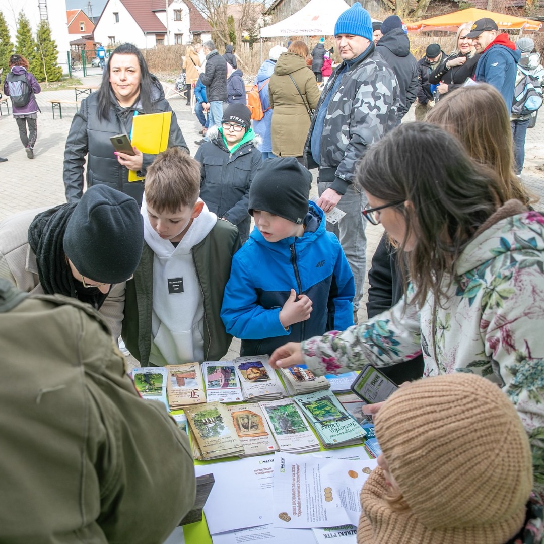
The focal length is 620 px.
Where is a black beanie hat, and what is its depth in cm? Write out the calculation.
Position in the image: (105, 235)
Edges: (105, 185), (105, 282)
Apparent size = 282 − 185 = 97 px
Physical size ≈ 22.6 cm
Distance from the camera = focal length × physical size ÷ apparent size = 620 × 22.6 ÷ 97 = 144.5 cm
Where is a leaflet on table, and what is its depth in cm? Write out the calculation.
Position in the image: (318, 491)
Edges: (272, 496), (362, 485)
Apparent size = √((362 − 272)² + (496 − 485)²) = 91 px
Physical size ≈ 20.0 cm
Distance from the camera = focal length × physical size ÷ apparent size = 620 × 20.0 ÷ 91 = 136.3 cm
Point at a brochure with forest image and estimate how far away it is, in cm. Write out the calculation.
Position in the image: (330, 419)
Edges: (300, 395), (359, 441)
Apparent size = √((359 − 300)² + (441 − 395)²) = 75 px
Physical size ≈ 18.9 cm
Distance from the camera = focal length × physical size ÷ apparent size = 620 × 18.9 ÷ 75 = 156.2 cm
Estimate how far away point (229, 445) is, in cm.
146.6
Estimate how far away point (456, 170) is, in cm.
118.3
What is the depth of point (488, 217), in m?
1.185
